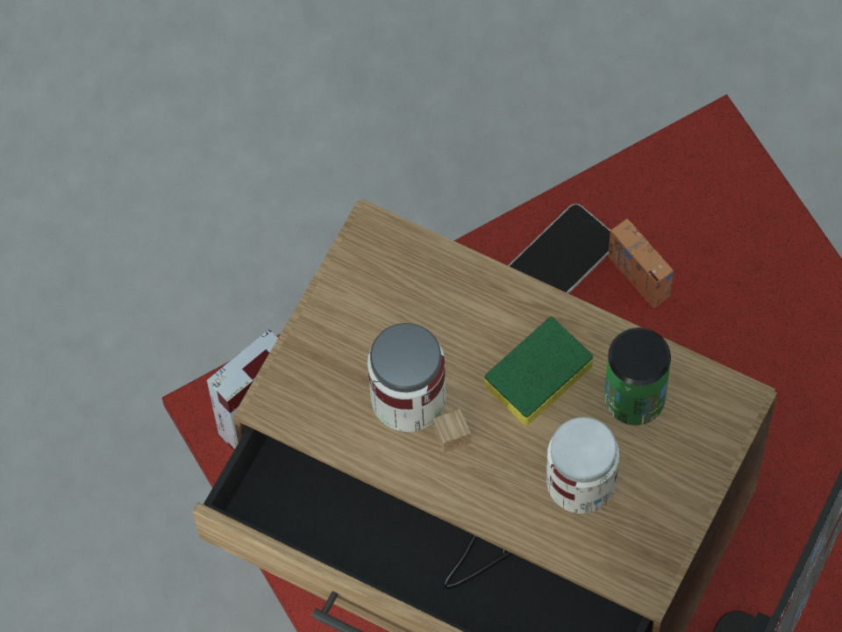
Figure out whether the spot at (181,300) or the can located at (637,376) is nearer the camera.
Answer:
the can located at (637,376)
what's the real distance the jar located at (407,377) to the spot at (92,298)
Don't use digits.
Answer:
four feet
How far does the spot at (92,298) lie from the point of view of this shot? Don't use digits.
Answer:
fifteen feet
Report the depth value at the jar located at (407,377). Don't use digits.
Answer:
eleven feet
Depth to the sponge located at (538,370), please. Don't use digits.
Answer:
eleven feet
